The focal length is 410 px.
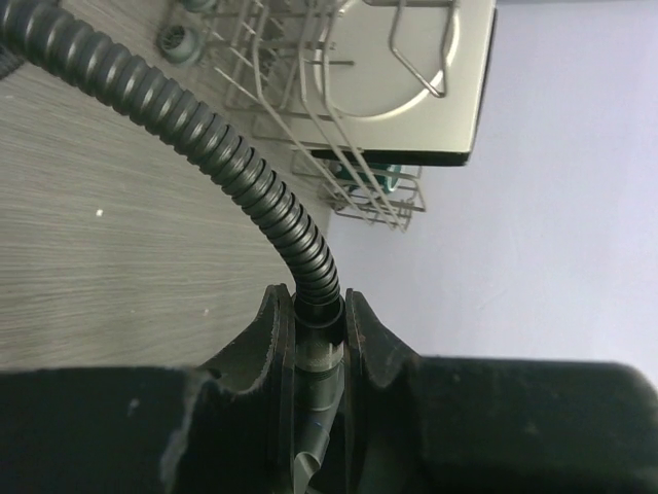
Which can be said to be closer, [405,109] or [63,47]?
[63,47]

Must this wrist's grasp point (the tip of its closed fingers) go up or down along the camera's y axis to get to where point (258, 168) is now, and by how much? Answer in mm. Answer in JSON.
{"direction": "up", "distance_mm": 37}

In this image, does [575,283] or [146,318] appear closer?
[146,318]

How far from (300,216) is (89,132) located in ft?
0.858

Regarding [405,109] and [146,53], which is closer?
[146,53]

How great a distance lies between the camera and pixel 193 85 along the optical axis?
38.0 cm

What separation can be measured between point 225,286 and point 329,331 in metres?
0.388

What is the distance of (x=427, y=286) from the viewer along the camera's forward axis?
76.1 centimetres

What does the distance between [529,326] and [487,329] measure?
0.232 ft

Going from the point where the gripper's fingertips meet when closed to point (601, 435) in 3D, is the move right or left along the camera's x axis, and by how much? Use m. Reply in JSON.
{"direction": "right", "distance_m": 0.024}

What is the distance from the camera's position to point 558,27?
70.8 centimetres

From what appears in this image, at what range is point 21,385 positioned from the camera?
0.033 meters

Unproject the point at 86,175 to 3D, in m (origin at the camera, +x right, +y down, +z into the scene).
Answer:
(-0.178, -0.054, 0.293)

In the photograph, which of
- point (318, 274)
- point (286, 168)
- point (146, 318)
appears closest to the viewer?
point (318, 274)

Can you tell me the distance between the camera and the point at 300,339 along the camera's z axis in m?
0.123

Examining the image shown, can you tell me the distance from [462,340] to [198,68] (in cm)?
61.5

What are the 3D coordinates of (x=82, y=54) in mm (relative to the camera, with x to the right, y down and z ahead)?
(-47, -37, 76)

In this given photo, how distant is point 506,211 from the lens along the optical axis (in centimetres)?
72.6

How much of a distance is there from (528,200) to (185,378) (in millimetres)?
779

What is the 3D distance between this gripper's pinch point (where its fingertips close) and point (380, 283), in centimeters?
64.6

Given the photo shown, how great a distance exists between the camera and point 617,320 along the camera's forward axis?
2.179 ft

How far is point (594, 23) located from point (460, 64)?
507mm

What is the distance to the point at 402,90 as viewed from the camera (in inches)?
15.70

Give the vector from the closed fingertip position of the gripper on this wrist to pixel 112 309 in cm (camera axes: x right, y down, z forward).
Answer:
(-17.9, 3.2, 18.6)

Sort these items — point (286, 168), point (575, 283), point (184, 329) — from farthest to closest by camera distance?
point (575, 283)
point (286, 168)
point (184, 329)

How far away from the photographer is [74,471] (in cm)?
2.9

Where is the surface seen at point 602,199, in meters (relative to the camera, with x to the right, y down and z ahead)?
(0.464, -0.085, 0.678)
